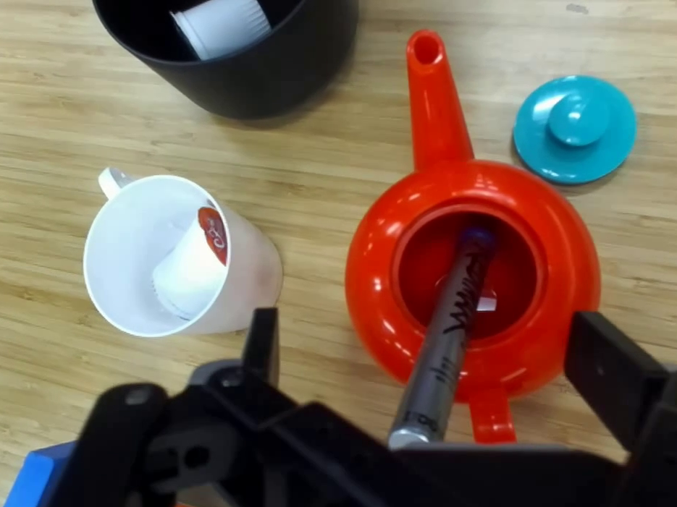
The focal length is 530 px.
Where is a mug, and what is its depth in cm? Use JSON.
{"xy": [255, 271], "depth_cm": 25.8}
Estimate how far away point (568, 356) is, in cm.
16.0
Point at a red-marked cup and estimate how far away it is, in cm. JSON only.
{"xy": [190, 278], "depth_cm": 26.1}
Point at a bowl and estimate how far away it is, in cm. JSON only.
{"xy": [268, 87], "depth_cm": 27.0}
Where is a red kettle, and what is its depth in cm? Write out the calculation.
Position in the image: (566, 267)
Edges: (353, 324), (538, 179)
Size in pixels = sqrt((538 - 353)**2 + (324 - 179)**2) = 235 px
Real size ~ 9.2 cm
Depth = focal length * real size / size in pixels = 530 * 9.2 / 235 = 20.7 cm
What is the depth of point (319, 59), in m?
0.271
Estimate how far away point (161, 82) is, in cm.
34.5
